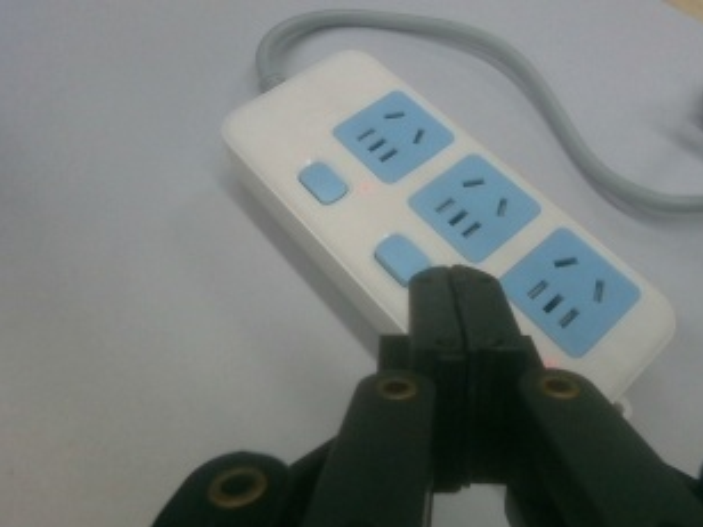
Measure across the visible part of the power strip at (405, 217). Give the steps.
Physical size ~ 16.2 cm
Opposite edges: (261, 99), (619, 393)
Size in the image = sqrt((619 - 261)**2 + (393 - 99)**2) = 463 px
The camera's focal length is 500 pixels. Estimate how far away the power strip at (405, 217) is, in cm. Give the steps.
Depth = focal length * physical size / size in the image = 500 * 16.2 / 463 = 17.5 cm
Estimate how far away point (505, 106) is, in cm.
23.0
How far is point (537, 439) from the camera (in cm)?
6.6
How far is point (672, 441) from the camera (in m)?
0.17
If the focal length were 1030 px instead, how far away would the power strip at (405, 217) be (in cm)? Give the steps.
Depth = focal length * physical size / size in the image = 1030 * 16.2 / 463 = 36.0 cm
